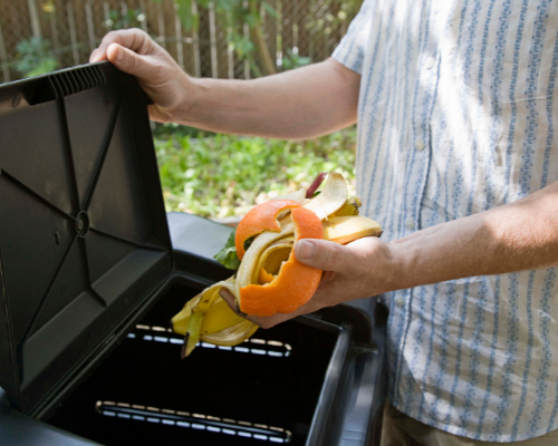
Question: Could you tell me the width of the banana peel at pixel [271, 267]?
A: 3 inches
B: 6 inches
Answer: A

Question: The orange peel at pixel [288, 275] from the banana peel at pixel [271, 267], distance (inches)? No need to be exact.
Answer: 2 inches.

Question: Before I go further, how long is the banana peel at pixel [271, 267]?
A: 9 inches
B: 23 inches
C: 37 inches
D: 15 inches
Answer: A

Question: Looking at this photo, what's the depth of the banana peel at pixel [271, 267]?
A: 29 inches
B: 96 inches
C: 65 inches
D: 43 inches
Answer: A

